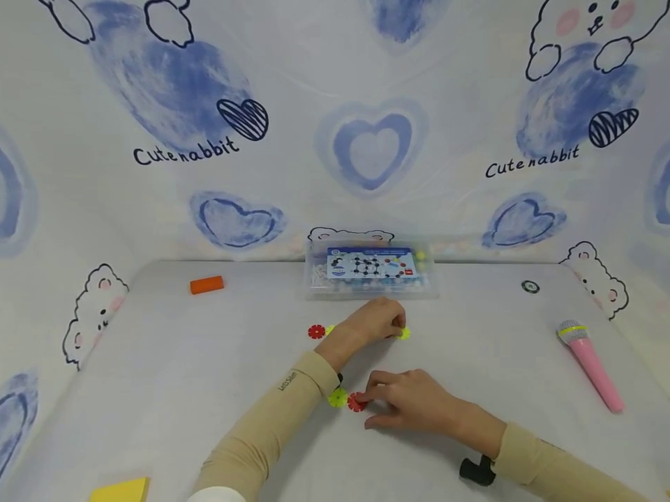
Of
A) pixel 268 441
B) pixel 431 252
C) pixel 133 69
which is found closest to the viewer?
pixel 268 441

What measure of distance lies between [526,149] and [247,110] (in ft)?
1.608

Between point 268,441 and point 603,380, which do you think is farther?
point 603,380

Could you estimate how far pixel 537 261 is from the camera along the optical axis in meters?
0.775

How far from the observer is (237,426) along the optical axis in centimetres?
38.8

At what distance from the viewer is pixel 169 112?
47.6 centimetres

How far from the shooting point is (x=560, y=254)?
758 millimetres

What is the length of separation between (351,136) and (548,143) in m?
0.376

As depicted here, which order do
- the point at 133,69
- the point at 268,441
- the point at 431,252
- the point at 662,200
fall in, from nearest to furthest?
the point at 268,441, the point at 133,69, the point at 662,200, the point at 431,252

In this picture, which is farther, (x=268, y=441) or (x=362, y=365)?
(x=362, y=365)

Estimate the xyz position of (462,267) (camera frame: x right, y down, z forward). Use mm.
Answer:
(303, 43, 738)

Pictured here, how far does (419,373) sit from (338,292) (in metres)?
0.260

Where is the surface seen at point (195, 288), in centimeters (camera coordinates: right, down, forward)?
(-28.1, 8.4, 69.3)

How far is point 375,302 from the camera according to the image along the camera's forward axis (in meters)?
0.556

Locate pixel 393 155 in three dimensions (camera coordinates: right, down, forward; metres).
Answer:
(0.100, -0.178, 0.537)

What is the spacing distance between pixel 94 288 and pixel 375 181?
1.744 ft

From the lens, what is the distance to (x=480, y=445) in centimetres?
38.6

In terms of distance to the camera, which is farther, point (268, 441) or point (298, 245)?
point (298, 245)

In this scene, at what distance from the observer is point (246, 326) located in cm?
63.1

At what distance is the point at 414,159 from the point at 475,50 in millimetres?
190

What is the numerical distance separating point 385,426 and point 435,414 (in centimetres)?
9.4

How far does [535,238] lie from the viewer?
73.9cm

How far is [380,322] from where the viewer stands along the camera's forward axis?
52.7cm
